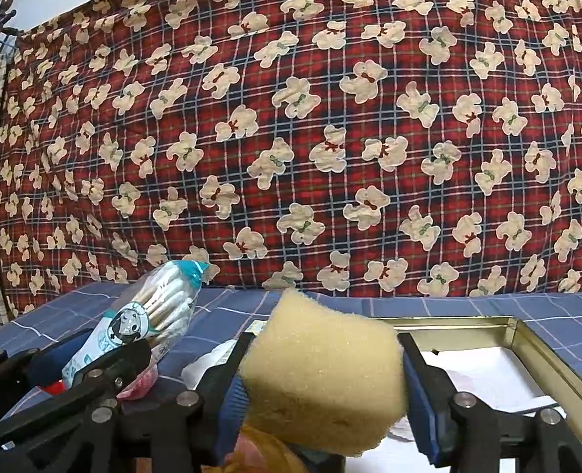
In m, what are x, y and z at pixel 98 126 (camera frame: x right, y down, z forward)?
(-0.412, -0.239, 0.524)

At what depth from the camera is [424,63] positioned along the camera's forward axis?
0.409 metres

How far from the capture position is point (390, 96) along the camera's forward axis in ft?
1.419

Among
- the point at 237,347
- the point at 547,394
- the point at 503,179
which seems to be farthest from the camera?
the point at 503,179

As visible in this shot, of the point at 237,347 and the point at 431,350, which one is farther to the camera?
the point at 431,350

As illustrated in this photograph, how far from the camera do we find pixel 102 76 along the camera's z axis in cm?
52.0

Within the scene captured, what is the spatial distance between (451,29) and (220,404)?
0.583 meters

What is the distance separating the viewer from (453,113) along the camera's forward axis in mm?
423

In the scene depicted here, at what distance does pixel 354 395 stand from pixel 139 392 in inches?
9.73

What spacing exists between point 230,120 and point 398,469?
20.05 inches

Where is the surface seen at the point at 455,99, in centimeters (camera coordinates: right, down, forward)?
(26.6, -23.7, 42.0)

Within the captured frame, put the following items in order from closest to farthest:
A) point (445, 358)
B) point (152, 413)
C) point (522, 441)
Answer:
1. point (522, 441)
2. point (152, 413)
3. point (445, 358)

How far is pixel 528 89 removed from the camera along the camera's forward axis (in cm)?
38.7

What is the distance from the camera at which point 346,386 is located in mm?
88

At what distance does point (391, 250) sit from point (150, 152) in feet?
1.531

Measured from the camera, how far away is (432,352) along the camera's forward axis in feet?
0.963

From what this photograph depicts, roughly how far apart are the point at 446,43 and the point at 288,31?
10.74 inches

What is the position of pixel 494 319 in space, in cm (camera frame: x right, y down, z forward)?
(22.6, 9.0, 27.6)

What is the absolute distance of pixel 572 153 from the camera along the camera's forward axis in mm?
385

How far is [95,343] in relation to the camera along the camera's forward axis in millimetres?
123

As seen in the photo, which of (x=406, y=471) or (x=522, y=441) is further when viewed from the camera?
(x=406, y=471)

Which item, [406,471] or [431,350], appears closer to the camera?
[406,471]

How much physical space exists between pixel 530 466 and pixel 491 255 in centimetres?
51.3
